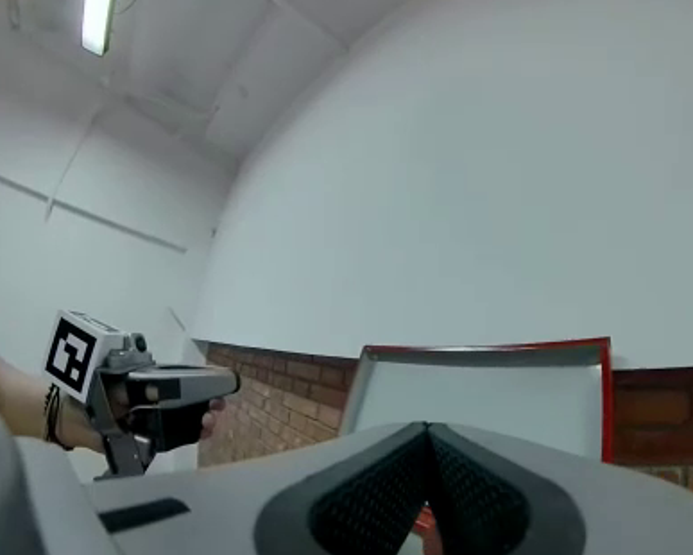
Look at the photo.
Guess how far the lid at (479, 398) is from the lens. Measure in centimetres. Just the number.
28.4

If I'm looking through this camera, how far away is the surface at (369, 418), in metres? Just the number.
0.406

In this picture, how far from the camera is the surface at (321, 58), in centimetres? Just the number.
151.9

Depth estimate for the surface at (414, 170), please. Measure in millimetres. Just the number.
525

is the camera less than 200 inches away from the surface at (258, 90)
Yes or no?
Yes.

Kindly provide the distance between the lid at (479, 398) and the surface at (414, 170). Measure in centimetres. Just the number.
44.4

